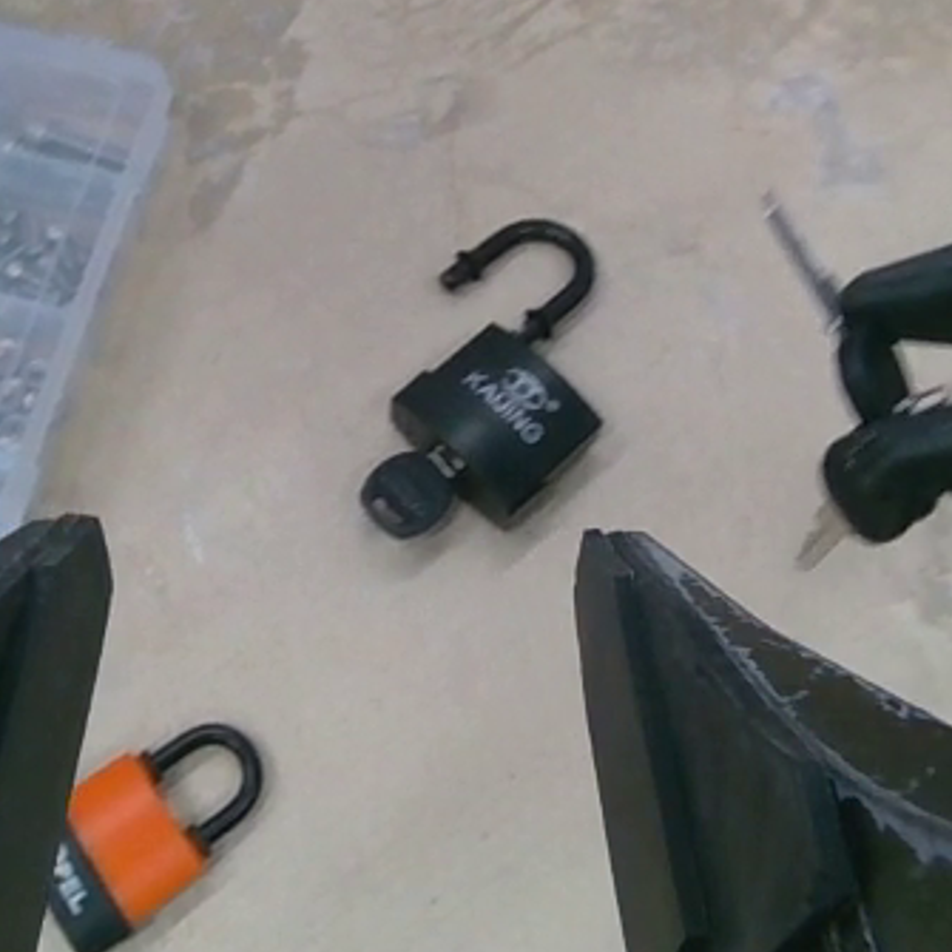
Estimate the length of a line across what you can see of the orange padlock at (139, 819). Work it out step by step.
Actual size ~ 4.3 cm
Endpoints: (98, 772), (195, 883)
Size in pixels = sqrt((195 - 98)**2 + (883 - 772)**2) = 147 px
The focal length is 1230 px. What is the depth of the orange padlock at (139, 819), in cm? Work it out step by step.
Depth = focal length * actual size / size in pixels = 1230 * 4.3 / 147 = 36.0 cm
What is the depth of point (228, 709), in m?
0.39
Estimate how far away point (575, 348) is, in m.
0.44
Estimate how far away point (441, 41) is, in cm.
49.1
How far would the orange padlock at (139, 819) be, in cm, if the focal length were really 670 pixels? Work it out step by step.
Depth = focal length * actual size / size in pixels = 670 * 4.3 / 147 = 19.6 cm
